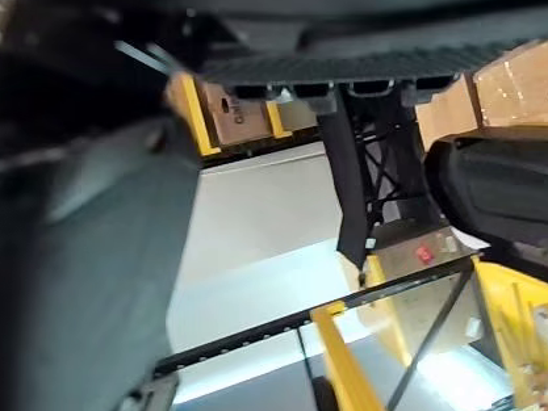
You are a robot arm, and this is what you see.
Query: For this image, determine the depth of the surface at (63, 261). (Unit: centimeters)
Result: 5cm.
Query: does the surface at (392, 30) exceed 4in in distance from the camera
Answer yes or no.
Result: no
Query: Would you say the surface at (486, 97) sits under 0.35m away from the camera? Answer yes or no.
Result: no
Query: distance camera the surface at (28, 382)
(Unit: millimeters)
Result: About 52mm from the camera.
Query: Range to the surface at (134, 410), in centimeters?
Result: 8cm, roughly.
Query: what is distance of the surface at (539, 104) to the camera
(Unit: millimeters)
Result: Roughly 388mm.
